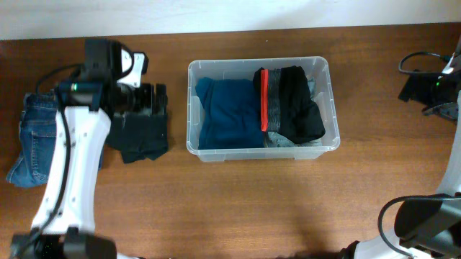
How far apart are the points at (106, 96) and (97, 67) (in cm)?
7.7
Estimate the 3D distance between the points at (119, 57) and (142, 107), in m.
0.120
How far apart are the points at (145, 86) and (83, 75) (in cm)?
13.9
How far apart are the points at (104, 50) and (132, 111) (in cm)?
14.5
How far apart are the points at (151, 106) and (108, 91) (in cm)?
16.6
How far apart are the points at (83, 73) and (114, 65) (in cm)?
5.2
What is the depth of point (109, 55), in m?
0.559
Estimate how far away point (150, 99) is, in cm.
66.2
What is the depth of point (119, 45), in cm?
57.7
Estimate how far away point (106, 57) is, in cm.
54.2
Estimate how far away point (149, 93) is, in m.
0.661
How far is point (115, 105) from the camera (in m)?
0.519
